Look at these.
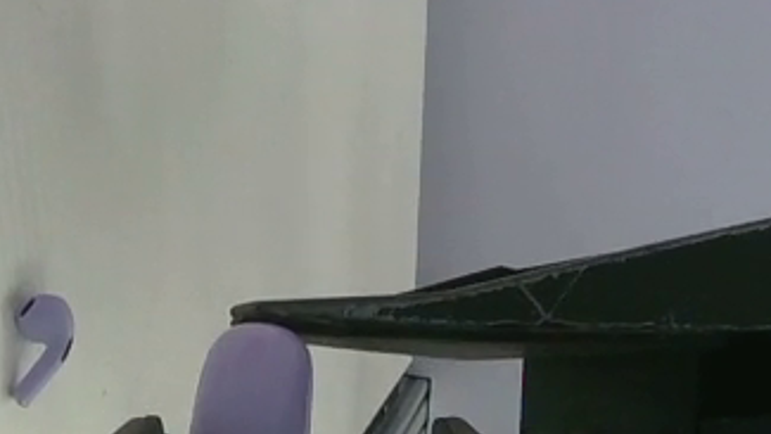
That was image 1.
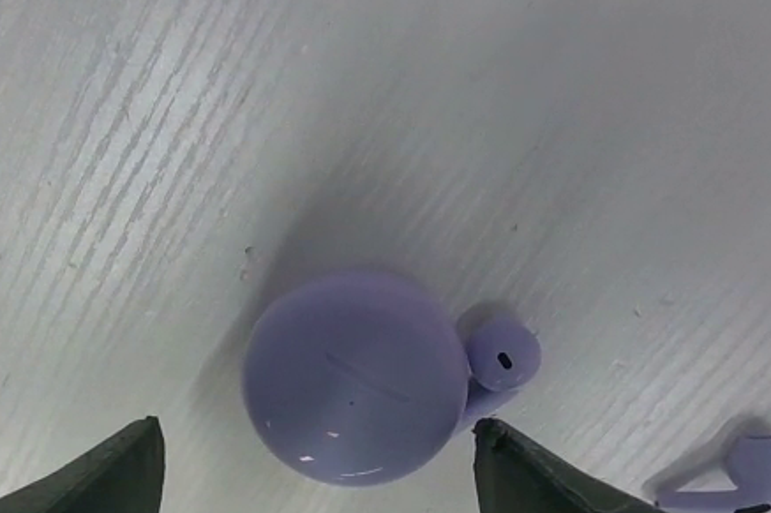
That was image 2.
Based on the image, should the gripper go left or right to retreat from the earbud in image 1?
Right

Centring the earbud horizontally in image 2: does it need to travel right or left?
Left

